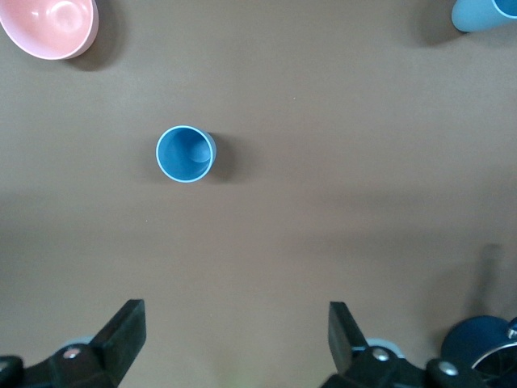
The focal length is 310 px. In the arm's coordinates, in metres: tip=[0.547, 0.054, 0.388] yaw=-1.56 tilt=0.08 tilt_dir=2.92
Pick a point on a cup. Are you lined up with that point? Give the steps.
Cup: pixel (186, 149)
Going straight down, the gripper lands at: (256, 185)
Gap right in the image: about -0.118 m
Gap up in the image: about 0.065 m
Image right, in the arm's axes = (cos(yaw), sin(yaw)) = (cos(-1.56), sin(-1.56)) = (0.011, -1.000)
Image up, in the arm's axes = (-sin(yaw), cos(yaw)) = (1.000, 0.011)
Move = gap right * image right + gap up * image up = -0.118 * (0.011, -1.000) + 0.065 * (1.000, 0.011) = (0.064, 0.119) m
New position = tip + move = (0.547, 0.054) + (0.064, 0.119) = (0.611, 0.173) m
Distance to move = sqrt(0.064^2 + 0.119^2) = 0.135 m
Lined up (within 0.02 m)? 0.135 >= 0.02, so no
